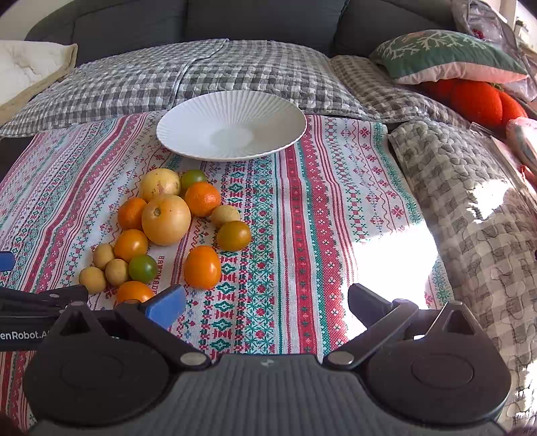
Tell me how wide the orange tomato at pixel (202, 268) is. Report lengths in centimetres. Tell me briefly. roughly 3.2 centimeters
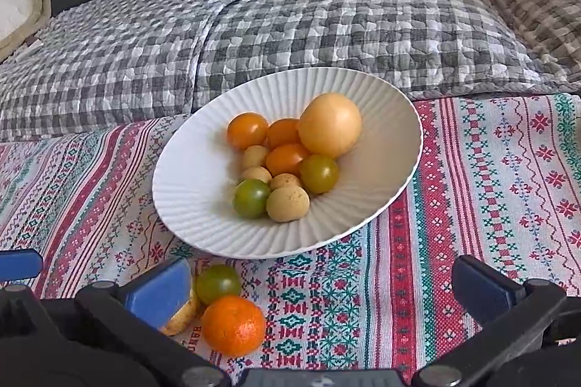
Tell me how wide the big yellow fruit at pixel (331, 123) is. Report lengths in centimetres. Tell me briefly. roughly 4.8 centimeters
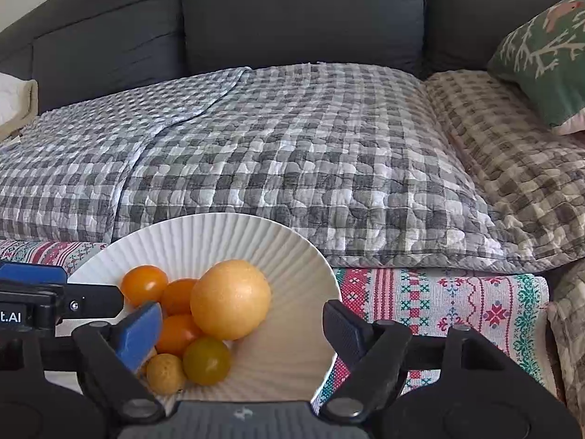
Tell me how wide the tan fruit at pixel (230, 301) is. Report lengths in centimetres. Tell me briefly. roughly 4.9 centimeters
